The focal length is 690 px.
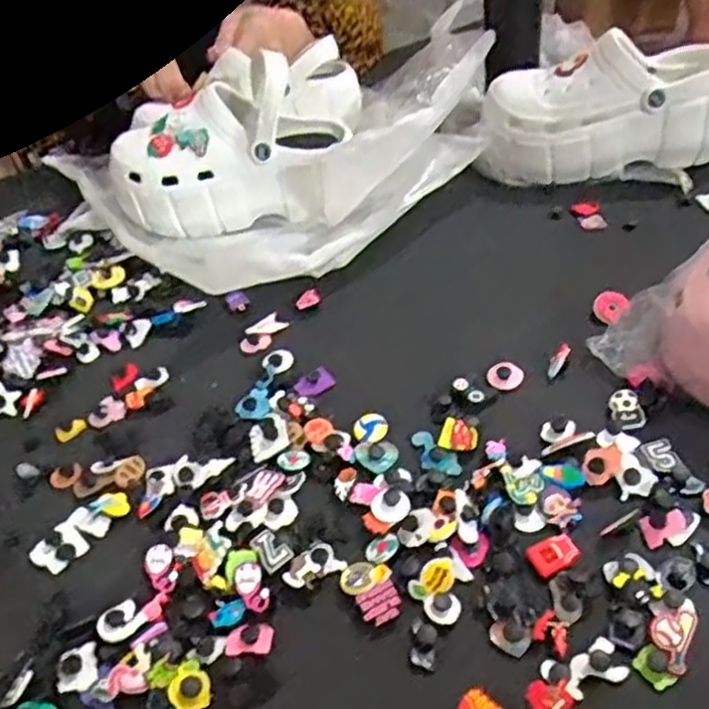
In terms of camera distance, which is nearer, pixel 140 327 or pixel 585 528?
pixel 585 528

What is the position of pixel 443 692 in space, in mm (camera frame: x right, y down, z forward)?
(49, 186, 363)

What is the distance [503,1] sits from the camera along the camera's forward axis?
2.463 ft

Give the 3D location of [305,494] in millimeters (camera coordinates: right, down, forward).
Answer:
(-32, 97, 472)

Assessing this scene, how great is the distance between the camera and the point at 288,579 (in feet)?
1.381

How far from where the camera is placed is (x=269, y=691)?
379 mm

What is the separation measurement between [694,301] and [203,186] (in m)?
0.449

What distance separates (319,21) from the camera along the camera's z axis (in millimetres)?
846

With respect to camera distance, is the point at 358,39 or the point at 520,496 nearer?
the point at 520,496

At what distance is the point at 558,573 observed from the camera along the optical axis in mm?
392

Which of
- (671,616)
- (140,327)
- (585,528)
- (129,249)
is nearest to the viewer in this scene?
(671,616)

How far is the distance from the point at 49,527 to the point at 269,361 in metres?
0.197

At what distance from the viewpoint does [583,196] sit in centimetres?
68.5

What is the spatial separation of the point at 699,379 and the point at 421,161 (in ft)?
1.154

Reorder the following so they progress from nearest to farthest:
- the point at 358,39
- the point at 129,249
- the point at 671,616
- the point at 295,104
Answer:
1. the point at 671,616
2. the point at 129,249
3. the point at 295,104
4. the point at 358,39

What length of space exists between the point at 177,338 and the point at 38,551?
8.12 inches

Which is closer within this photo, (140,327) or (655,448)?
(655,448)

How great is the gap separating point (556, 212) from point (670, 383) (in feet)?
0.816

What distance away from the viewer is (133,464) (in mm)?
512

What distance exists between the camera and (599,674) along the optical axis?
350 mm

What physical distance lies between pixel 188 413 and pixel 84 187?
0.334m

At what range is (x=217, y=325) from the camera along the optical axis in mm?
617

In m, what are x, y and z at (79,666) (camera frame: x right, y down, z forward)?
(-0.160, 0.184, 0.410)
